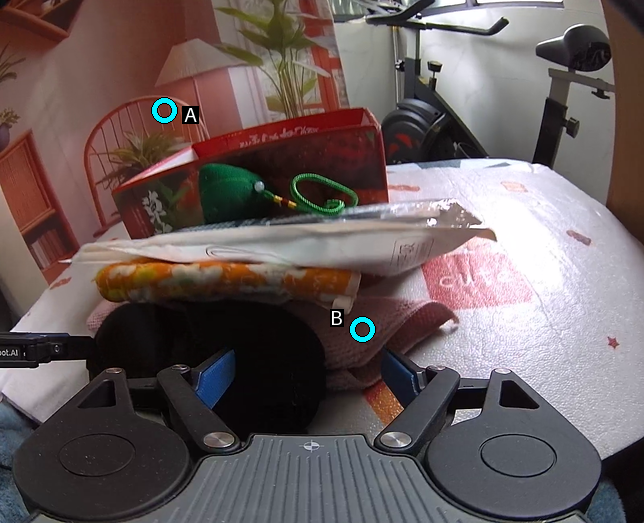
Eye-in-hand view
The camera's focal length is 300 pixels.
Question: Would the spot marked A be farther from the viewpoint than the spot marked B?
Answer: yep

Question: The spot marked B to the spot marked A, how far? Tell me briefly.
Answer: Around 90.5 cm.

